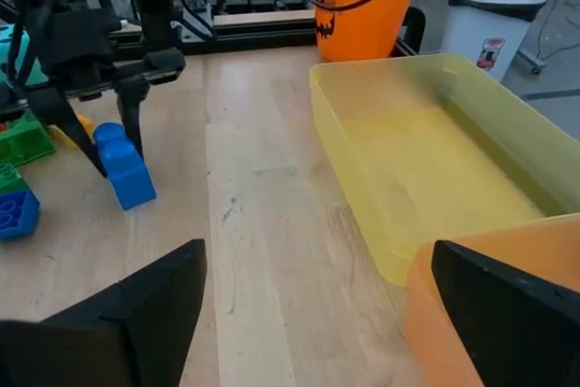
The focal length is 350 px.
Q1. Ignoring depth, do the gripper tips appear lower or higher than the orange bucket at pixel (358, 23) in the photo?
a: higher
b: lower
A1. b

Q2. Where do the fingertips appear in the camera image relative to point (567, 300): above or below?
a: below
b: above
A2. b

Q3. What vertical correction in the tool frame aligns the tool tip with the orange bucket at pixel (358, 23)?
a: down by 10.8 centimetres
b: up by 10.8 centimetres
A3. b

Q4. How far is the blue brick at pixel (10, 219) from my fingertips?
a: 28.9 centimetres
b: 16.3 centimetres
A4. a

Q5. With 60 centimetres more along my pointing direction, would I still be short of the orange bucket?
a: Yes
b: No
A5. b

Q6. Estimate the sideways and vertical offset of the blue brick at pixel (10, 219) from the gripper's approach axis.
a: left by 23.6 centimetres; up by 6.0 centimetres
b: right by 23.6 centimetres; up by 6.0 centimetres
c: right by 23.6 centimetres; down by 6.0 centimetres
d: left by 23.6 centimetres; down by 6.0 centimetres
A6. d

